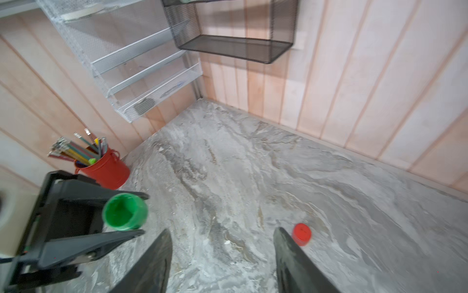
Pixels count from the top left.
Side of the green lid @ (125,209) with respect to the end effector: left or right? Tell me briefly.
Looks like left.
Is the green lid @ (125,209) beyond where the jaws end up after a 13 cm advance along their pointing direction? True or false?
false
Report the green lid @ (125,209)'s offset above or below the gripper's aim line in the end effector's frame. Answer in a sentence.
It's 4.5 cm down.
